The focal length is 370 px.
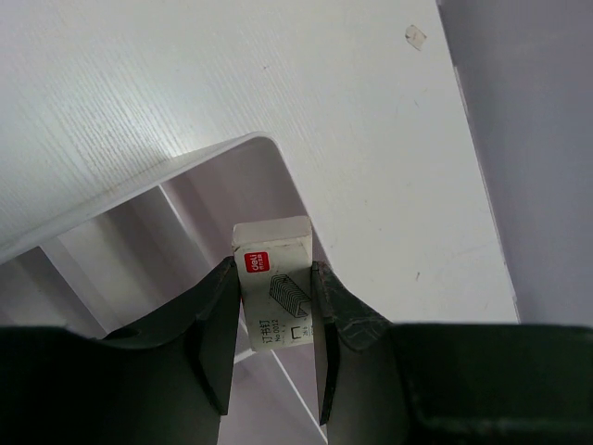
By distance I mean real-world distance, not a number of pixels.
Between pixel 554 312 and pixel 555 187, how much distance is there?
233mm

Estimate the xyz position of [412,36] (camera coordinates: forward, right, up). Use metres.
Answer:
(0.388, 0.133, 0.204)

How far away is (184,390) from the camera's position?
0.242ft

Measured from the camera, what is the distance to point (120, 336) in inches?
2.81

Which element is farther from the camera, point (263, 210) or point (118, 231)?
point (118, 231)

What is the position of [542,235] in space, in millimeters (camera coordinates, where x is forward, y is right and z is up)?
(513, 361, -13)

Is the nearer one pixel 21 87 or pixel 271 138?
pixel 271 138

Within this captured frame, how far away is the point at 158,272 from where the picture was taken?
264 mm

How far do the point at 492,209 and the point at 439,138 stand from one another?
190 millimetres

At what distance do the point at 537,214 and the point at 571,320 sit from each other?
7.68 inches

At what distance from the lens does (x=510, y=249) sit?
565 mm

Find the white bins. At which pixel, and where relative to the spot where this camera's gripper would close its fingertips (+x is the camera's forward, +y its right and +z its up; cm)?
(185, 167), offset (0.1, -3.8, 4.1)

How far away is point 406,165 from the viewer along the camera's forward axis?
15.80 inches

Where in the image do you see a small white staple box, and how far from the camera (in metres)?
[271,243], 0.132 metres

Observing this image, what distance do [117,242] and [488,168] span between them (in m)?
0.493

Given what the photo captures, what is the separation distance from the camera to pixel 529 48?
1.313 feet

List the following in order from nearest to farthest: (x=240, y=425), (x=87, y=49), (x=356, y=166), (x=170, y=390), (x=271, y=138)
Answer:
(x=170, y=390) < (x=271, y=138) < (x=87, y=49) < (x=240, y=425) < (x=356, y=166)

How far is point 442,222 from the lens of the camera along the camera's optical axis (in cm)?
44.9

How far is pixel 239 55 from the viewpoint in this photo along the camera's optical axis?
0.284 metres
